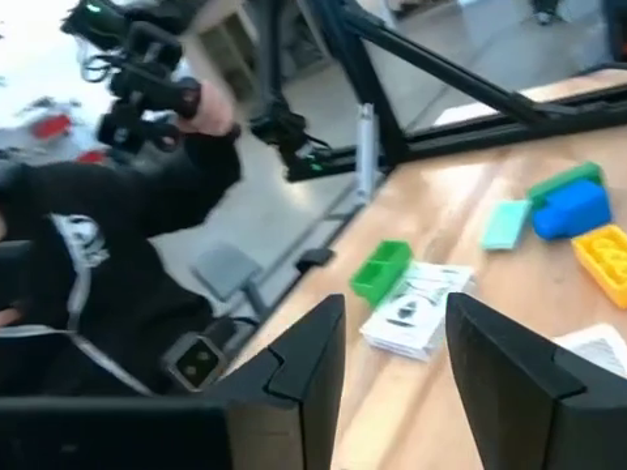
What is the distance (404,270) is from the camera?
1.300ft

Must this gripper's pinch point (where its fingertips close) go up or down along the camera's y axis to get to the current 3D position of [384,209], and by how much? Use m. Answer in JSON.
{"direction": "up", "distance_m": 0.054}

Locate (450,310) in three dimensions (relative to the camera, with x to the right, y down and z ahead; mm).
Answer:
(32, 18, 97)

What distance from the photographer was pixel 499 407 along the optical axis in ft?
0.23

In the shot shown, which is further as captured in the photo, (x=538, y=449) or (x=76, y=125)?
(x=76, y=125)

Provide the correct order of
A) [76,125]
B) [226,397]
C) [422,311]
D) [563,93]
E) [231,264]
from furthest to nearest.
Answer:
1. [76,125]
2. [231,264]
3. [563,93]
4. [422,311]
5. [226,397]

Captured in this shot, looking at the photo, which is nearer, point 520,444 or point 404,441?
point 520,444

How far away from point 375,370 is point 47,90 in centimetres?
456.6

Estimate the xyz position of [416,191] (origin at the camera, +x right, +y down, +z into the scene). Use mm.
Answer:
(141, -60, 564)

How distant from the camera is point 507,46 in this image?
3233 mm

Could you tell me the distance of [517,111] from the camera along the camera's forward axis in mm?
502

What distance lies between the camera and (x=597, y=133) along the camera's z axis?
1.479ft

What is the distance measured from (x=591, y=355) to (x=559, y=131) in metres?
0.34

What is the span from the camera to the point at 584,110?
1.506 ft

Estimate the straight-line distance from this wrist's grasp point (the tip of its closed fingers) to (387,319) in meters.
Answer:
0.26

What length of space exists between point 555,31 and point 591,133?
3.21 m

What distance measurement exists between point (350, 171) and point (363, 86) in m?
0.17

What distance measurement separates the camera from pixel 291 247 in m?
2.51

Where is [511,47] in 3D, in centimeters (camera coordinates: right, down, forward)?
(155.3, -147.2, 315.0)

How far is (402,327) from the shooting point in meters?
0.34

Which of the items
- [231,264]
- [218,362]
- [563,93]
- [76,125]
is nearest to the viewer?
[218,362]

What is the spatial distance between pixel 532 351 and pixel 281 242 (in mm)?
2584

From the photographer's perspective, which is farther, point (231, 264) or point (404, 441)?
point (231, 264)

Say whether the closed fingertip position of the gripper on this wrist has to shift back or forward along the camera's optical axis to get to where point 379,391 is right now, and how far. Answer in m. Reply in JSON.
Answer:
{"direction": "forward", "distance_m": 0.214}

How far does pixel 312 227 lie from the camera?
101.89 inches

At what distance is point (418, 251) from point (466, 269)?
95 mm

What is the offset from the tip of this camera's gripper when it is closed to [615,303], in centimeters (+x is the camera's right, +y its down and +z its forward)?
(18.7, 2.8, 16.1)
